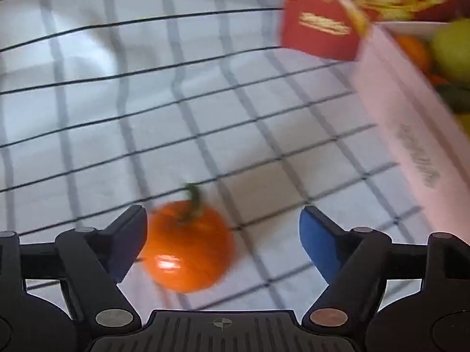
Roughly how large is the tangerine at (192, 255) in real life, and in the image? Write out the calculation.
Actual size ~ 4.9 cm
Endpoints: (155, 209), (216, 283)
Size in the image = sqrt((216 - 155)**2 + (283 - 209)**2) = 96 px
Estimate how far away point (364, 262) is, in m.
0.08
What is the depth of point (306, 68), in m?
0.32
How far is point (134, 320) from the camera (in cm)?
6.1
